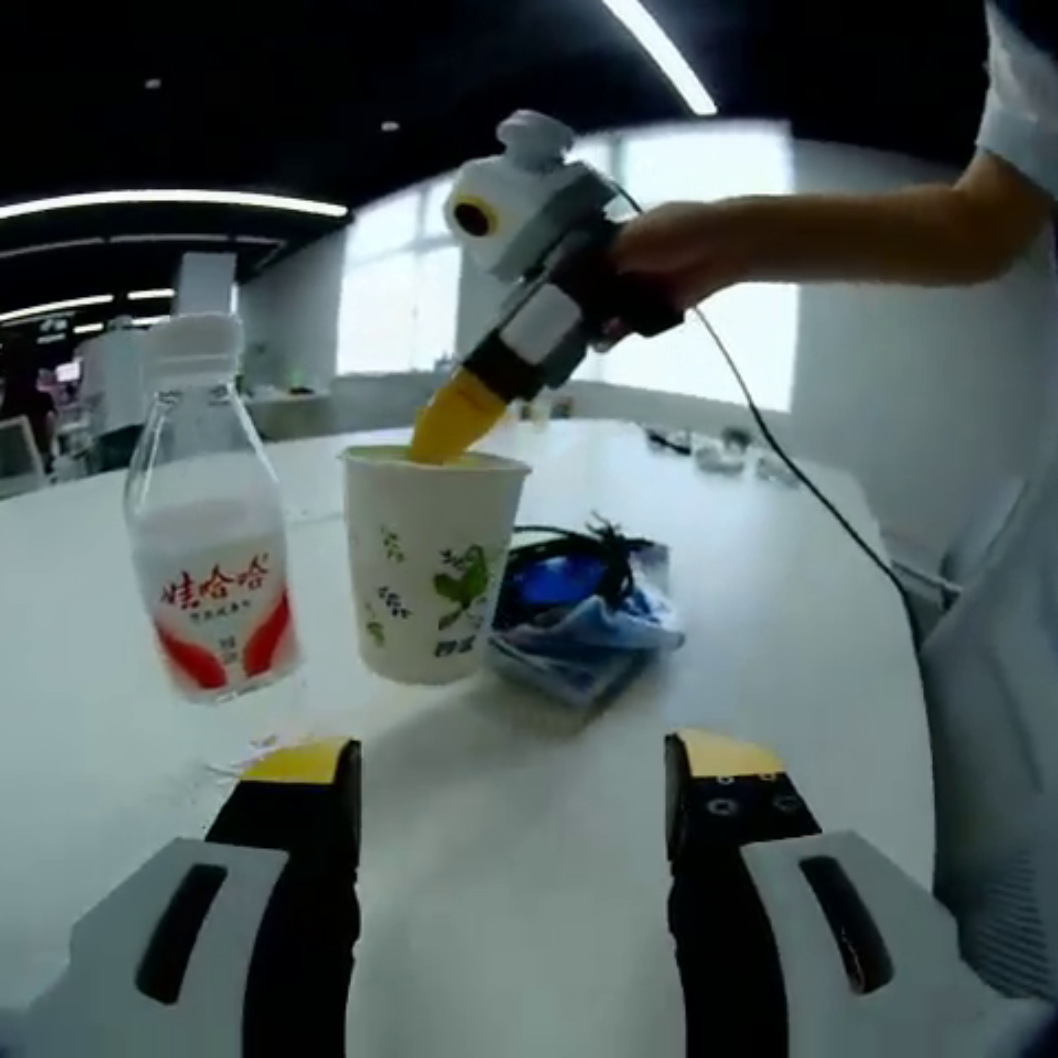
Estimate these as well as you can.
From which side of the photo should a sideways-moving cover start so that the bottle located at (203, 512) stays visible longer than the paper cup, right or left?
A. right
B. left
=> A
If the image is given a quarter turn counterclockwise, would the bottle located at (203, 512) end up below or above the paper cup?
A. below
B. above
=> A
